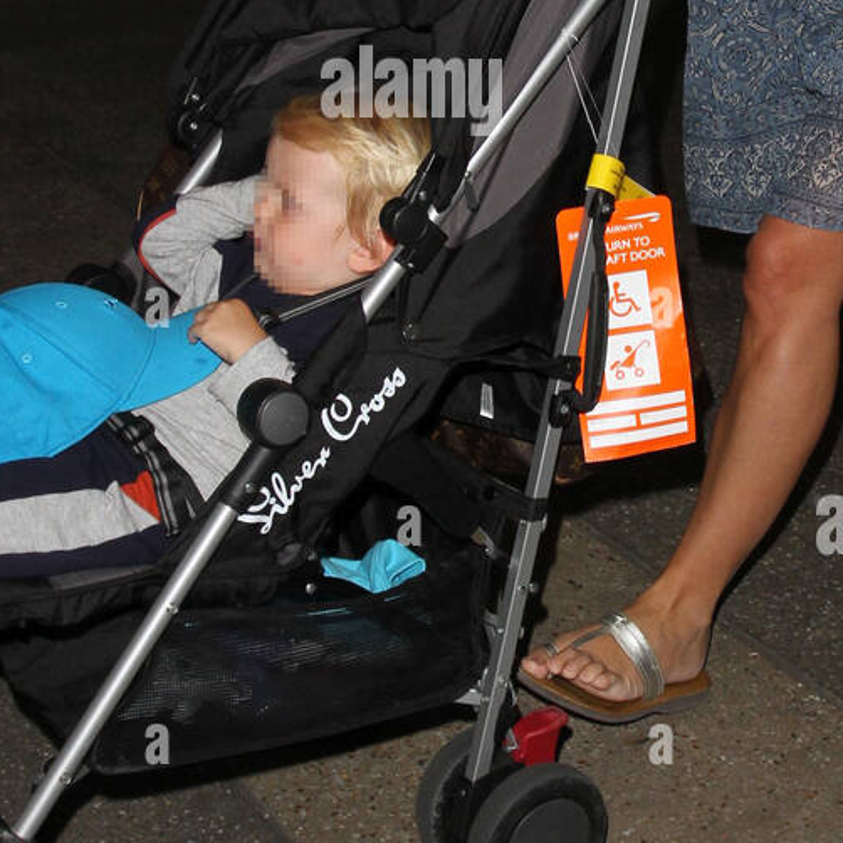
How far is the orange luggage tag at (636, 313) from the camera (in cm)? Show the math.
Endpoints: (617, 199), (647, 454)
Physical size ≈ 34.8 cm
Apparent size = √((647 - 617)² + (454 - 199)²) = 257 px
Focal length ≈ 2170 px
Depth = focal length × physical size / apparent size = 2170 × 34.8 / 257 = 293.8 cm
